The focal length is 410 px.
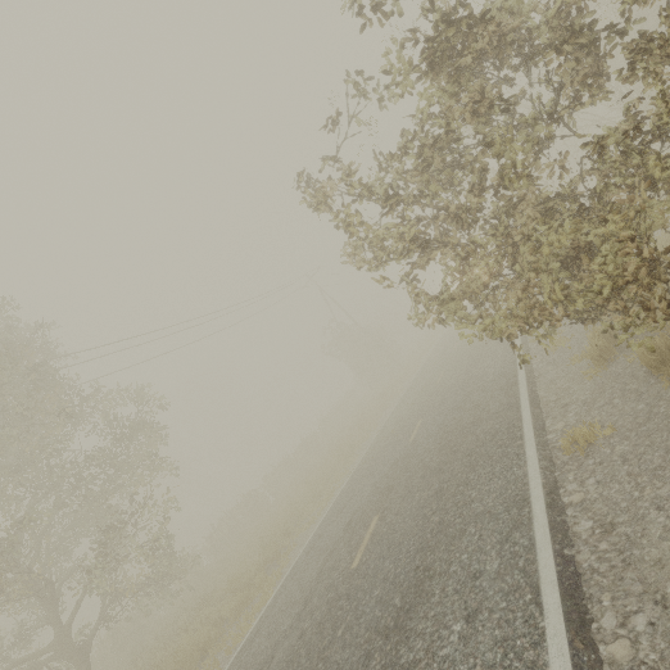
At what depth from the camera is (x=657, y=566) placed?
12.0 feet

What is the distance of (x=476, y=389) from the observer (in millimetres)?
11583

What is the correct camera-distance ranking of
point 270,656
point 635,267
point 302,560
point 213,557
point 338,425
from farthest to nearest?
1. point 338,425
2. point 213,557
3. point 302,560
4. point 270,656
5. point 635,267

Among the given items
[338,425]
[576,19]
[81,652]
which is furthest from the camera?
[338,425]

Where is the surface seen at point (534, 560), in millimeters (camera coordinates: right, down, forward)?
(2068, 2321, 4523)

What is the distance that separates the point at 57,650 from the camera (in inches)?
490

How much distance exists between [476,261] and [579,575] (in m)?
3.72

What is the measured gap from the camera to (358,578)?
7.03 meters

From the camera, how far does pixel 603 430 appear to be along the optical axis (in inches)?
224

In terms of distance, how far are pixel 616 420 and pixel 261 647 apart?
719cm

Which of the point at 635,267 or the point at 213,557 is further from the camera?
the point at 213,557

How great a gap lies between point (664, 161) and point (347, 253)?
4232 millimetres

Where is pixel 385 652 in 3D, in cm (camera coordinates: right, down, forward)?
(56, 358, 491)

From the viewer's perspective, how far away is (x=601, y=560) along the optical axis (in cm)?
411

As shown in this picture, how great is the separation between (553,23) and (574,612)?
584 centimetres

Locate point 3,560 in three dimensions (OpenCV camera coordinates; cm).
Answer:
(-843, 567, 1041)

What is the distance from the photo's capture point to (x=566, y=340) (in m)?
10.1

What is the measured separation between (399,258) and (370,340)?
104 ft

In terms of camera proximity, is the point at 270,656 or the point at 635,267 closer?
the point at 635,267

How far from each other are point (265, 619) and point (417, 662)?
587cm

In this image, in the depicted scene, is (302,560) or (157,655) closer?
(302,560)

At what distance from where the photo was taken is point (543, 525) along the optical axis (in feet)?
16.0

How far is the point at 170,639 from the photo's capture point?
14915 millimetres
